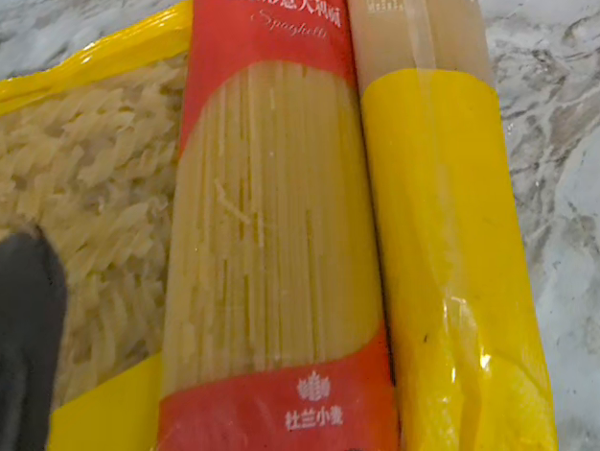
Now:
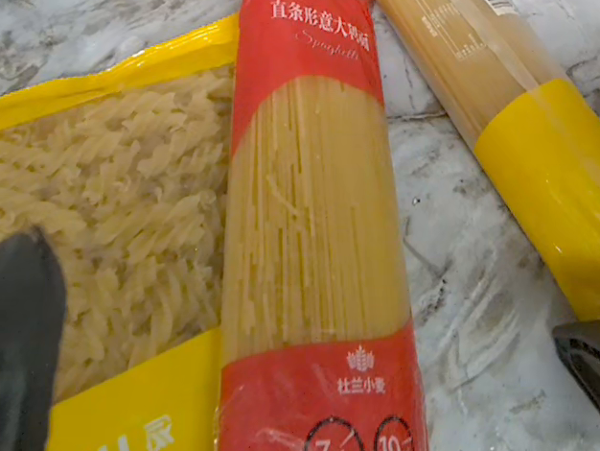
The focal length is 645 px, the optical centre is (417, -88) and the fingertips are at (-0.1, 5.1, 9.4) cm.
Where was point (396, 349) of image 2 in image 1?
[358, 371]
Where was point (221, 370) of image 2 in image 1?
[159, 405]
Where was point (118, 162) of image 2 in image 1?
[57, 171]
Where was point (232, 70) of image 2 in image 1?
[186, 59]
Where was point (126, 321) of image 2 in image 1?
[62, 350]
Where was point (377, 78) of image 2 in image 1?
[349, 56]
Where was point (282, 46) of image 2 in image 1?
[236, 30]
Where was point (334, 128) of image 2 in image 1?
[292, 120]
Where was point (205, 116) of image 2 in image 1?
[156, 113]
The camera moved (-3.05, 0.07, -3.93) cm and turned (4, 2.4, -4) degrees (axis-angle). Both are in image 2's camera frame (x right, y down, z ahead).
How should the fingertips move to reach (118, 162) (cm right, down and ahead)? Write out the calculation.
In image 1: (57, 171)
Lens distortion: small
With the camera's turn undone = (57, 171) rotated by (-4, -2.4, 4) degrees = (-11, 204)
Shift in x = -11 − 118 = -129 px
Pixels from centre = -11 − 417 = -428 px
Depth = (focal length × move right − pixels from centre × move ahead) / shift = (645 × (-3.05) − (-428) × (-3.93)) / (-129) = (-1967.25 − 1682.04) / (-129) = -3649.29 / (-129) = 28.3 cm
Right of the camera ≈ -13.1 cm
Down from the camera ≈ 10.2 cm
Offset = (right, down, depth) − fingertips = (-13.1, 10.2, 28.3) − (-0.1, 5.1, 9.4) = (-13.0, 5.1, 18.9) cm
Between the fingers? no
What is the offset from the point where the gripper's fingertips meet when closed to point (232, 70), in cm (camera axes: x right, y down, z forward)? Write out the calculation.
In image 1: (186, 59)
Lens distortion: small
With the camera's turn undone = (186, 59) rotated by (-4, -2.4, 4) degrees = (139, 92)
Shift in x = 139 − 232 = -93 px
Pixels from centre = 139 − 417 = -278 px
Depth = (focal length × move right − pixels from centre × move ahead) / shift = (645 × (-3.05) − (-278) × (-3.93)) / (-93) = (-1967.25 − 1092.54) / (-93) = -3059.79 / (-93) = 32.9 cm
Right of the camera ≈ -9.4 cm
Down from the camera ≈ 7.5 cm
Offset = (right, down, depth) − fingertips = (-9.4, 7.5, 32.9) − (-0.1, 5.1, 9.4) = (-9.3, 2.4, 23.5) cm
Between the fingers? no
